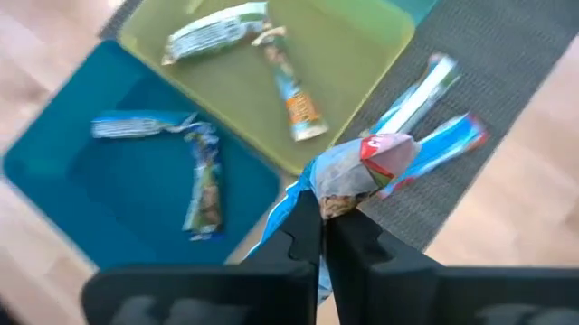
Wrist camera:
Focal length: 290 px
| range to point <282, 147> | 347 mm |
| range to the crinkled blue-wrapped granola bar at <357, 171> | 91 mm |
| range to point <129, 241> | 346 mm |
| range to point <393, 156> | 90 mm |
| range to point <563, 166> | 314 mm |
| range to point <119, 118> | 354 mm |
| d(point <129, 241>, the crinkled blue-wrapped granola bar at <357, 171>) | 343 mm |
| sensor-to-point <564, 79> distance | 325 mm |
